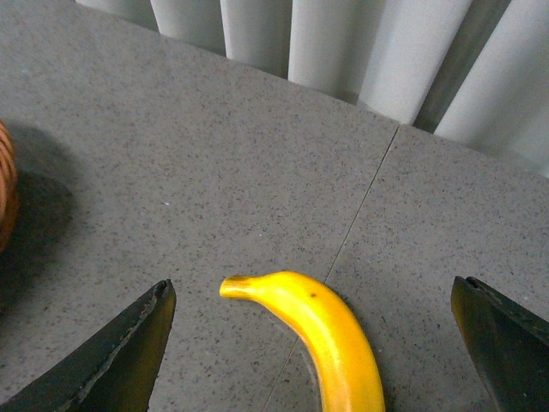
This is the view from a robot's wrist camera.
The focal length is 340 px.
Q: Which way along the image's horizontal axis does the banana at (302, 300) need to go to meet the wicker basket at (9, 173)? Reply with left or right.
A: Left
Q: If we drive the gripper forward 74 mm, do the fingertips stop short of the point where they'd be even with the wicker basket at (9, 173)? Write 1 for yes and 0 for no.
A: 1
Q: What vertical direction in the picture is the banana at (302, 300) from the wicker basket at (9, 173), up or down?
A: Down
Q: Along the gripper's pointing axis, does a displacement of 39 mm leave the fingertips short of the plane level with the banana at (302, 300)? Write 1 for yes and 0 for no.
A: 1
